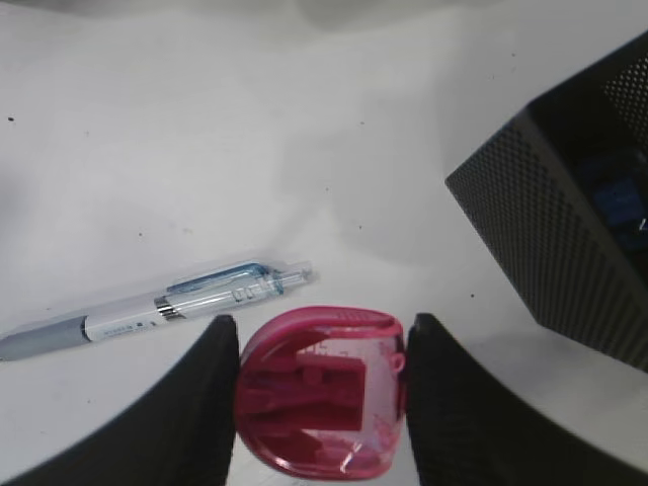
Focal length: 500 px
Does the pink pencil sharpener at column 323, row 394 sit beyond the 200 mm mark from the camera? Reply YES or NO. NO
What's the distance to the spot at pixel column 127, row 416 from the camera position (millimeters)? 77 mm.
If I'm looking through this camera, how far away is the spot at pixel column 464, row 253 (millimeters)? Close to 206 mm.
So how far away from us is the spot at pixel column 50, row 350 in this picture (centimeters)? It's roughly 21.7 cm from the lens.
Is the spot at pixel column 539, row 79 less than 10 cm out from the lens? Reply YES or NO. NO
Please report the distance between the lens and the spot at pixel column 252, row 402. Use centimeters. I'd estimate 11.0 cm.
